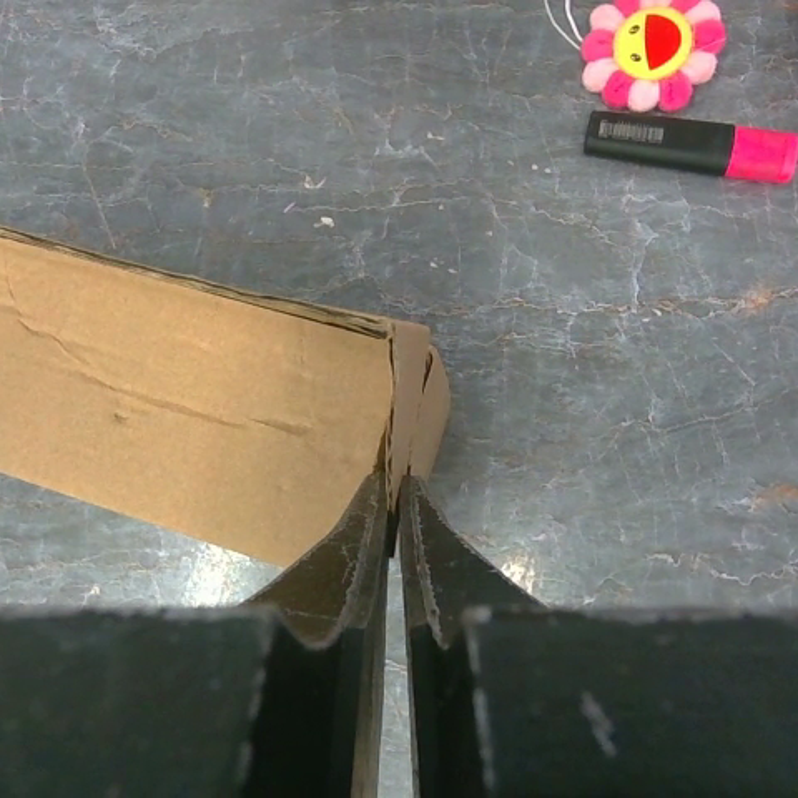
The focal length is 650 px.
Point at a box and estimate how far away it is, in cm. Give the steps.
Location: (215, 414)
Opposite edges: (110, 507), (168, 274)
Span in the image = √((168 - 110)² + (507 - 274)²) = 240 px
Physical span ≈ 6.1 cm
Distance = focal length × physical span / span in the image = 650 × 6.1 / 240 = 16.5 cm
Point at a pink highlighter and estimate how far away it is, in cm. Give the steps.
Location: (707, 148)
Opposite edges: (587, 131), (796, 160)
Span in the image = √((796 - 587)² + (160 - 131)²) = 211 px
Physical span ≈ 10.5 cm
Distance = focal length × physical span / span in the image = 650 × 10.5 / 211 = 32.3 cm
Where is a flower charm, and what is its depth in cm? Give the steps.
Location: (647, 50)
Opposite edges: (582, 55), (715, 55)
Span in the image = 715 - 582 = 133 px
Physical span ≈ 6.7 cm
Distance = focal length × physical span / span in the image = 650 × 6.7 / 133 = 32.7 cm
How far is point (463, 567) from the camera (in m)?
0.093
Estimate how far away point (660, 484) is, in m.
0.324
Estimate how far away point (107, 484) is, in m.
0.164
